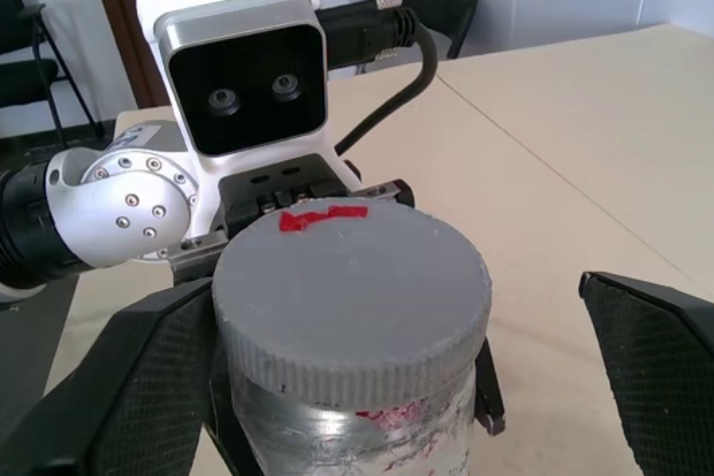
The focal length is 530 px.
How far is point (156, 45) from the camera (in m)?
0.134
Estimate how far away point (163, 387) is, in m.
0.071
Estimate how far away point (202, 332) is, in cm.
8.3
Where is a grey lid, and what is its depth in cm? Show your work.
Position in the image: (344, 312)
Edges: (215, 304), (490, 304)
Span in the image = 490 − 215 = 275 px
Real span ≈ 4.3 cm
Distance from the camera = focal length × real span ÷ span in the image = 530 × 4.3 ÷ 275 = 8.3 cm
